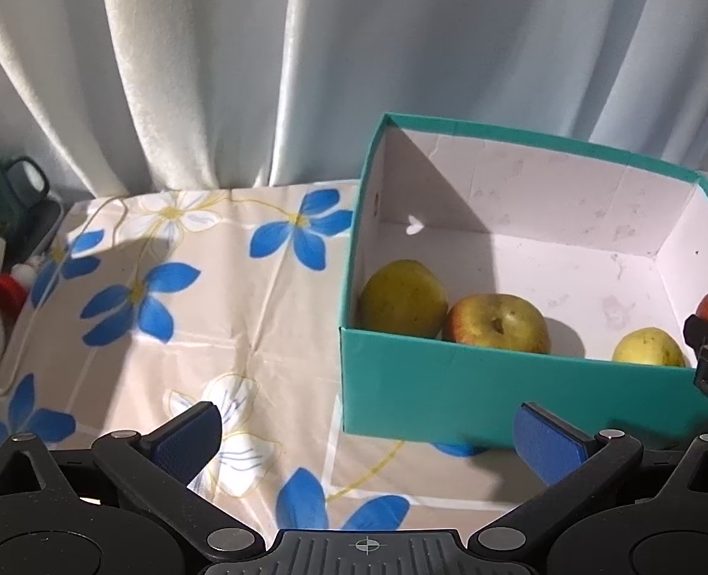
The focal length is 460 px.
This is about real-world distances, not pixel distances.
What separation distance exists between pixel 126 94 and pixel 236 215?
0.154 metres

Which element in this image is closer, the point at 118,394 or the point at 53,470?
the point at 53,470

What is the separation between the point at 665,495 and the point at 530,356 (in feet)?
0.411

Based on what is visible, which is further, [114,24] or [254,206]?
[254,206]

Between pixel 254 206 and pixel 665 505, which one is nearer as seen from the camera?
pixel 665 505

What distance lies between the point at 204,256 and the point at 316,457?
20.0 centimetres

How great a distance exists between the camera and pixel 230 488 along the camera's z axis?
249mm

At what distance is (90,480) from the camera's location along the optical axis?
0.255 feet

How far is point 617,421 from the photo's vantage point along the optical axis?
0.732ft

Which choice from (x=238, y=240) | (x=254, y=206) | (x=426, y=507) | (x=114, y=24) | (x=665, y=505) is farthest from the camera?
(x=254, y=206)

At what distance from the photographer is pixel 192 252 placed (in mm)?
381

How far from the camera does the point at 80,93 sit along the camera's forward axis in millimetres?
346

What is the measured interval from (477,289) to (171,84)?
0.992 feet

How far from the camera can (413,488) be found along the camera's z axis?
0.829 ft

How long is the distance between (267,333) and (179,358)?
0.067 meters

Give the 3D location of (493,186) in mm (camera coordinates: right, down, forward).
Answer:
(114, -84, 362)

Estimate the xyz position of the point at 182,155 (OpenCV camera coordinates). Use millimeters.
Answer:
(-159, -123, 394)

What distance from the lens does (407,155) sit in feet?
1.150

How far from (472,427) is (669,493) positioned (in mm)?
188

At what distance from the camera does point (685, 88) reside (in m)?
0.377

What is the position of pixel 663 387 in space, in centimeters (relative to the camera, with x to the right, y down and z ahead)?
(15.7, 5.0, 19.1)

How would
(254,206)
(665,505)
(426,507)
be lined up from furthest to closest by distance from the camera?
(254,206)
(426,507)
(665,505)

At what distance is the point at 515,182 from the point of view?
1.169 ft
